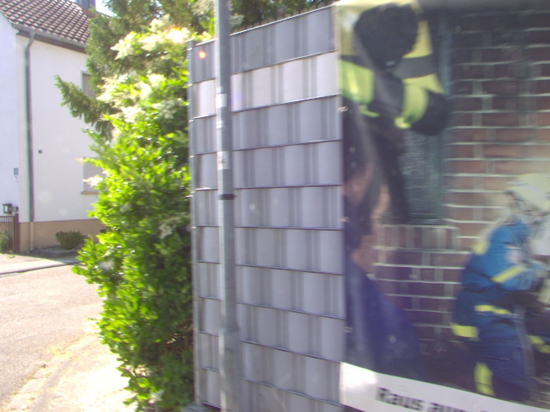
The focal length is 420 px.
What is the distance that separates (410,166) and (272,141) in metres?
0.76

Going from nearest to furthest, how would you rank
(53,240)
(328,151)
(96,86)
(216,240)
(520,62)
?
1. (520,62)
2. (328,151)
3. (216,240)
4. (96,86)
5. (53,240)

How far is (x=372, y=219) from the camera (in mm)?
1815

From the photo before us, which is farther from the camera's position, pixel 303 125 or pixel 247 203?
pixel 247 203

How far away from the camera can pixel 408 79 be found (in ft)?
5.33

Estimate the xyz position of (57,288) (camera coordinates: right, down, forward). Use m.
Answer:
(-3.90, 1.43, 8.12)

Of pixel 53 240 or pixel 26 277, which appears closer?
pixel 26 277

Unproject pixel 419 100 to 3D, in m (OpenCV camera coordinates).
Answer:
(0.58, -0.40, 1.62)

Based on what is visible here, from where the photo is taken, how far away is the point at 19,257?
1248cm

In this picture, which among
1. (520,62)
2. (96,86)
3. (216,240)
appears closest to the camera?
(520,62)

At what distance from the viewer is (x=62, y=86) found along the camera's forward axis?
5.15 m

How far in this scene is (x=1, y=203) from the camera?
14.4m

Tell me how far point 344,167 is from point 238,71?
828 mm

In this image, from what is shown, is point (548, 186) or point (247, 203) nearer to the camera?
point (548, 186)

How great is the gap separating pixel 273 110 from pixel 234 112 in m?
0.21

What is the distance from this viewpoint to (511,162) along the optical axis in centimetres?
140

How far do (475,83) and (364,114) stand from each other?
45cm

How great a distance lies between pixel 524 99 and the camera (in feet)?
4.52

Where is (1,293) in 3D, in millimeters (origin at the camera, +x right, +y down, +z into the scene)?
(-4683, 1451, 7847)

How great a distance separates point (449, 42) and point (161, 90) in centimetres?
224

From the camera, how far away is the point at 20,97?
1348 centimetres

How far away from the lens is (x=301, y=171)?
2.08 m

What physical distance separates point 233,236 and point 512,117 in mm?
1372
